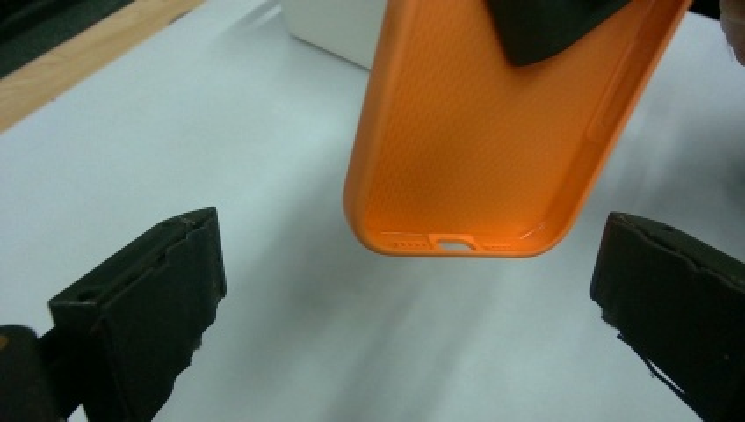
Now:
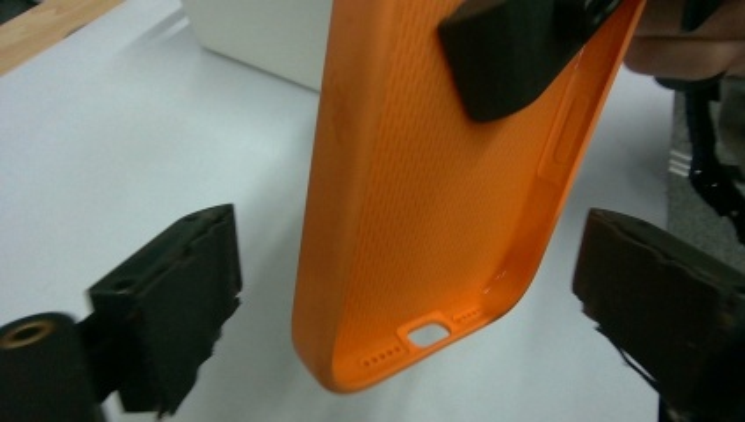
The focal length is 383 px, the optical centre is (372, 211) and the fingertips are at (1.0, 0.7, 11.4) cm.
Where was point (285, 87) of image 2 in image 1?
[362, 74]
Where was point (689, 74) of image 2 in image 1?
out of view
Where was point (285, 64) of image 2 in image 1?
[368, 53]
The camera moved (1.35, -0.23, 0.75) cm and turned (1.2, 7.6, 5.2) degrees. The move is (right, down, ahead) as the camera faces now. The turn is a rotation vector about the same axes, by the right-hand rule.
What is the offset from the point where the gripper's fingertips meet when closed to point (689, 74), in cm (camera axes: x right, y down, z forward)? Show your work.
Match in image 1: out of view, so can't triangulate
Depth by eye ≈ 15.3 cm
Right of the camera = (x - centre x) × depth / focal length = (689 - 372) × 15.3 / 383 = 12.7 cm
Down from the camera = (y - centre y) × depth / focal length = (74 - 211) × 15.3 / 383 = -5.5 cm
From the fingertips = (right, down, depth) - fingertips = (12.7, -5.5, 15.3) - (1.0, 0.7, 11.4) = (11.7, -6.2, 3.9) cm
Would closing now pinch that exact spot? no
